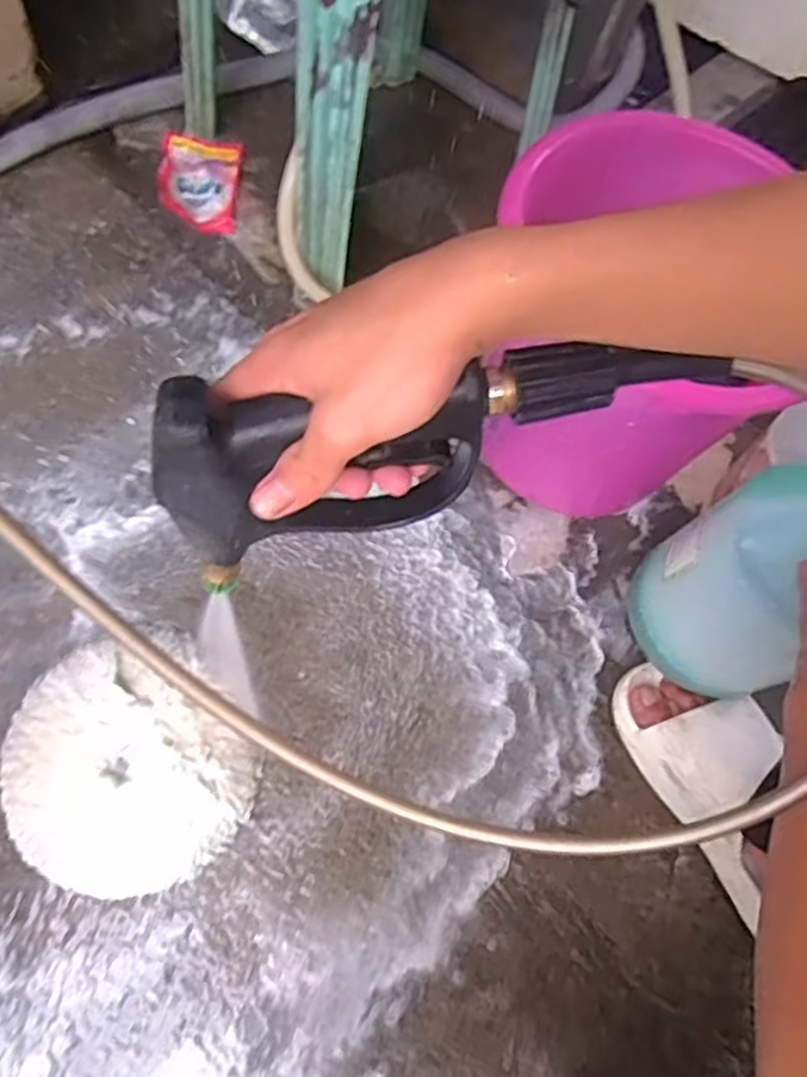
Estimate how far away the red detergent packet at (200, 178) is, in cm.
90.3
